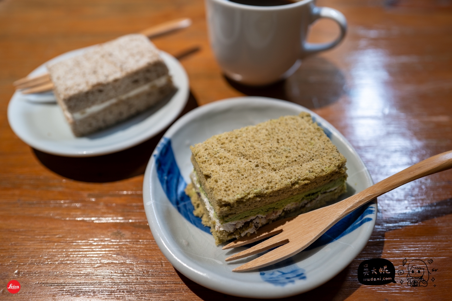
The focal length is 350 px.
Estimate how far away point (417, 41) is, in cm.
36.0
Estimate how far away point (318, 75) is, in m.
0.33
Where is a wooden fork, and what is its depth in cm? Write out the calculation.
Location: (45, 77)
Opposite edges: (17, 88), (189, 19)
Apparent size = sqrt((189 - 17)**2 + (88 - 19)**2) = 185 px
Actual size ~ 15.5 cm
Distance from the camera = focal length * actual size / apparent size = 350 * 15.5 / 185 = 29.3 cm
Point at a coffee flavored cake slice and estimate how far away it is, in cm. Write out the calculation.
Location: (264, 175)
Opposite edges: (190, 198), (338, 152)
Apparent size = sqrt((338 - 190)**2 + (198 - 152)**2) = 155 px
Actual size ~ 9.2 cm
Distance from the camera = focal length * actual size / apparent size = 350 * 9.2 / 155 = 20.8 cm
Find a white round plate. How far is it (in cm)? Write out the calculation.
Location: (198, 238)
Opposite edges: (150, 162), (352, 260)
Apparent size = sqrt((352 - 150)**2 + (260 - 162)**2) = 225 px
Actual size ~ 13.0 cm
Distance from the camera = focal length * actual size / apparent size = 350 * 13.0 / 225 = 20.2 cm
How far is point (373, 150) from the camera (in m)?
0.27
